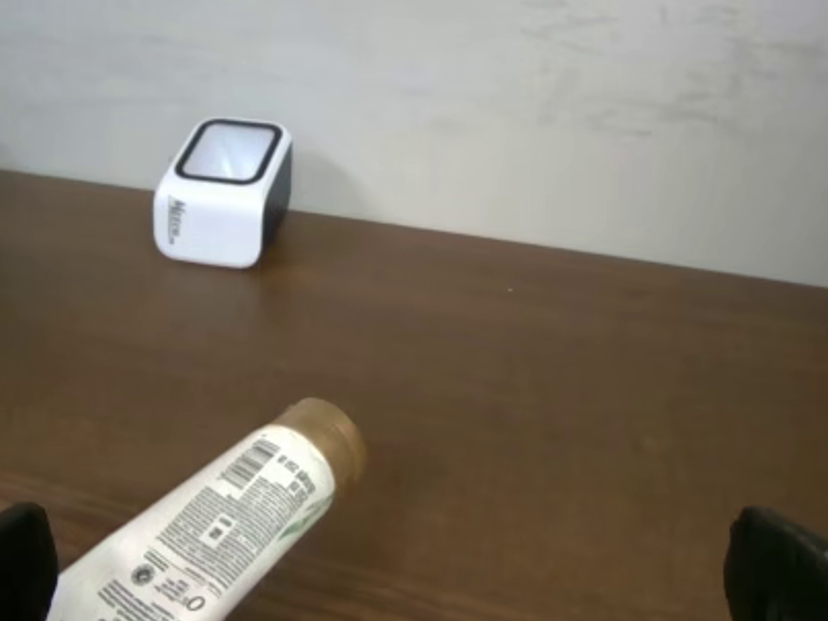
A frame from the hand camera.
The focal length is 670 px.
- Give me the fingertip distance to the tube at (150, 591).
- 0.180 metres
